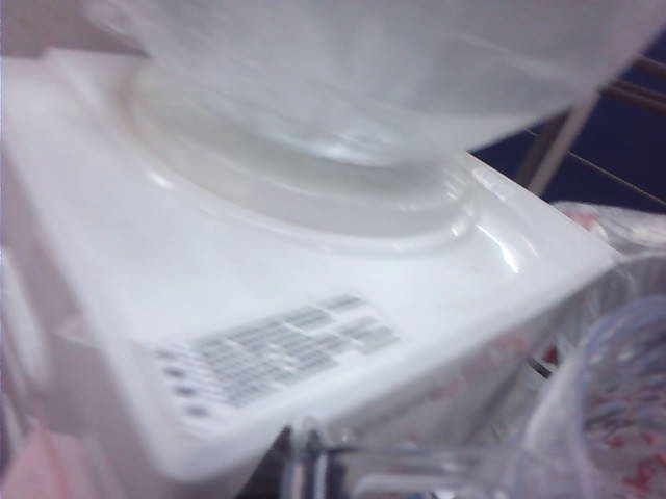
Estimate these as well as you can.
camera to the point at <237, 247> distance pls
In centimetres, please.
17.9 centimetres
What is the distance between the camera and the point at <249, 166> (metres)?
0.202 metres
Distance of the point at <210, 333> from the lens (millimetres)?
140 millimetres
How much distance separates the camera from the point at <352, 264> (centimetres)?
19.4 centimetres
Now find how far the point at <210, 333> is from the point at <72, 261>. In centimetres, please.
5.2 centimetres
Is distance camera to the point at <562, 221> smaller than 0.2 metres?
No
